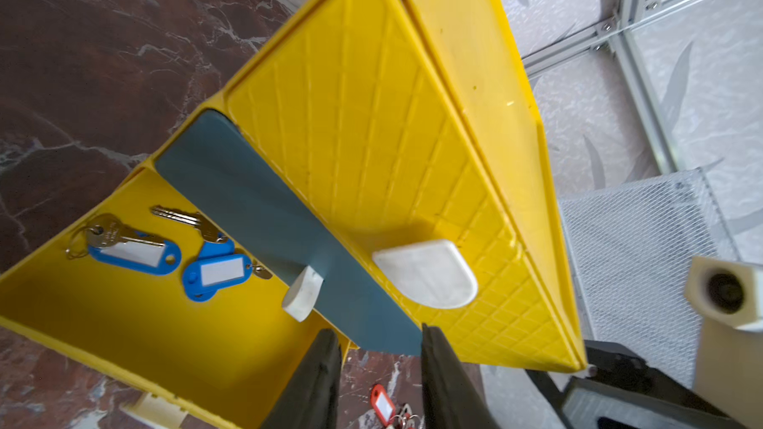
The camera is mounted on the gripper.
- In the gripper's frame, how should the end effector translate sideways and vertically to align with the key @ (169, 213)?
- Aligning the claw with the key @ (169, 213) in gripper coordinates takes 0.151 m to the left and 0.022 m down.
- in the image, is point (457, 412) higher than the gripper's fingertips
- No.
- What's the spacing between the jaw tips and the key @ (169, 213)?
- The gap between the jaw tips and the key @ (169, 213) is about 0.187 m.
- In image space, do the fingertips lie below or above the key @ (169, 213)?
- The fingertips appear below the key @ (169, 213) in the shot.
